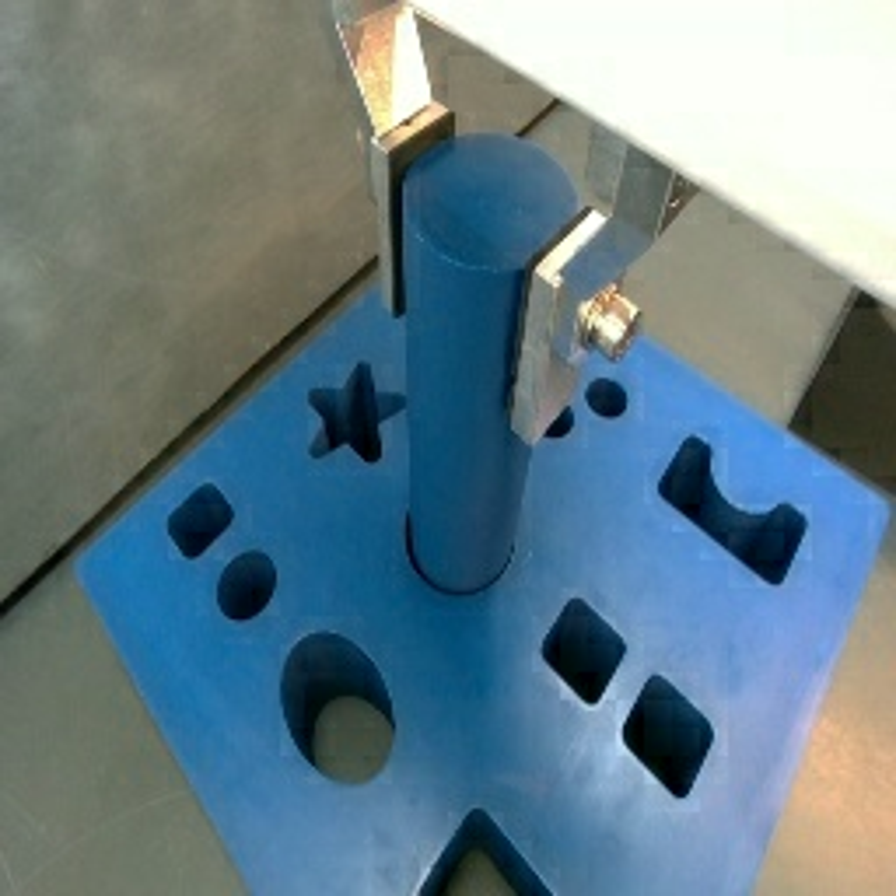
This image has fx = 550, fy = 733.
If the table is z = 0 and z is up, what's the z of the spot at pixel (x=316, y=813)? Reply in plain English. The spot at pixel (x=316, y=813) is 5.0 cm above the table.
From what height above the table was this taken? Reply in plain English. The lens's height over the table is 23.3 cm.
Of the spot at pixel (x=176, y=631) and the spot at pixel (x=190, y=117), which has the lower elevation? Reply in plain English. Of the spot at pixel (x=176, y=631) and the spot at pixel (x=190, y=117), the spot at pixel (x=176, y=631) is lower.
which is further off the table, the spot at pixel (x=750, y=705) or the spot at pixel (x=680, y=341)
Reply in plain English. Of the spot at pixel (x=750, y=705) and the spot at pixel (x=680, y=341), the spot at pixel (x=750, y=705) is higher.
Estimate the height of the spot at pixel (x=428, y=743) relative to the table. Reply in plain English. Relative to the table, the height of the spot at pixel (x=428, y=743) is 5.0 cm.
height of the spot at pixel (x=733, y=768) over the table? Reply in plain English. Measured up from the table, the spot at pixel (x=733, y=768) is at 5.0 cm.
